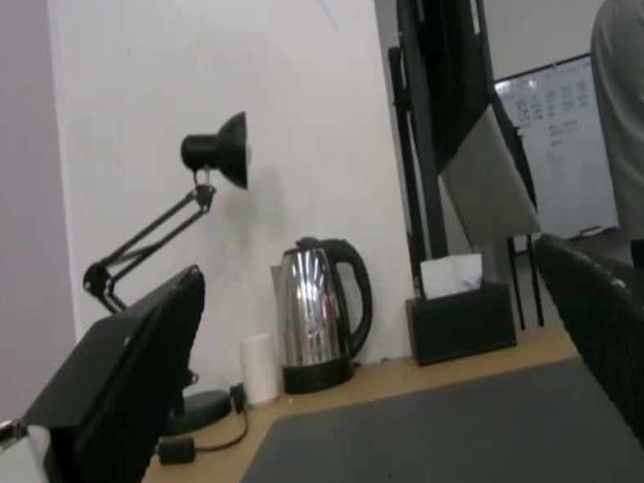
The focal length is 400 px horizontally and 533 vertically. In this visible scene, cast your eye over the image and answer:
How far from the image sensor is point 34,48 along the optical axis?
101.0 centimetres

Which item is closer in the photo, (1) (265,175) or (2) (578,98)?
(1) (265,175)

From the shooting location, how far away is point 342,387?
2.636ft

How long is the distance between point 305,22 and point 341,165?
0.943 ft

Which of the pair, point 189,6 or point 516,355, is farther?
point 189,6

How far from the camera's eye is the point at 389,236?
0.935 metres

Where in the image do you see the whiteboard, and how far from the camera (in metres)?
(558, 150), 2.851 metres

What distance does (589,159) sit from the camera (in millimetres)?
2809

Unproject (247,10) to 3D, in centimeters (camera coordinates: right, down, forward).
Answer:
(-19.0, -44.1, 100.9)

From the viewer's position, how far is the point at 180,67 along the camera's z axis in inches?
40.68

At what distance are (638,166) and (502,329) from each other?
0.879 metres

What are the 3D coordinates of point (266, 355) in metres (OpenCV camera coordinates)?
(-0.108, 0.166, 0.782)

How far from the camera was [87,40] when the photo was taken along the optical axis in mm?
1078

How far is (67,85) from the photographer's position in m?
1.083

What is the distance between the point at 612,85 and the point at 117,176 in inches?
61.93

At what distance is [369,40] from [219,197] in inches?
18.55

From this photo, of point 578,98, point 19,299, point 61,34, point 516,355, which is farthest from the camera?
point 578,98

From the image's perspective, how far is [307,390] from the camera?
0.806 meters
